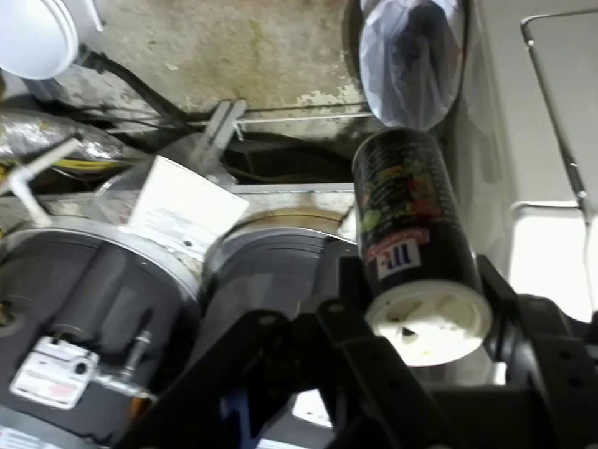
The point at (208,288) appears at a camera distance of one hundred twenty-two centimetres.
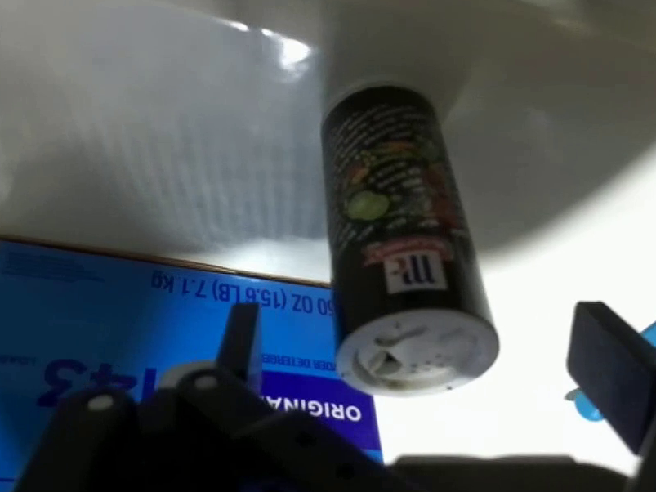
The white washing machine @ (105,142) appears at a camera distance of twenty-one centimetres.
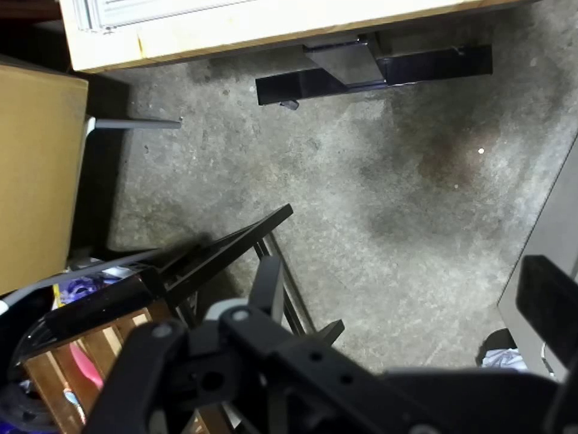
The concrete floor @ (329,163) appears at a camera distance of one hundred forty centimetres.
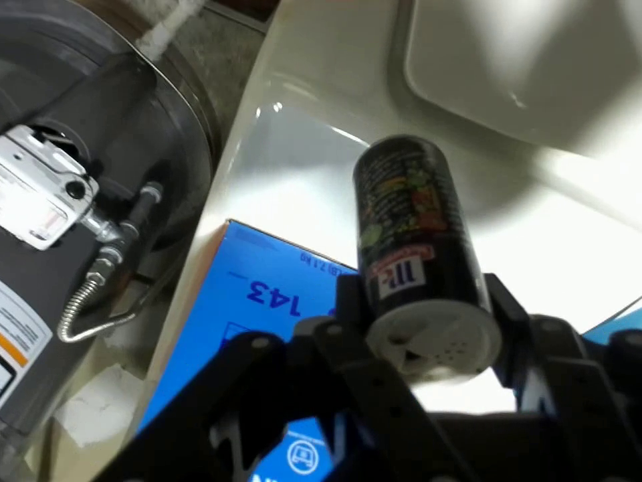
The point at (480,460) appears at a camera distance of eight centimetres.
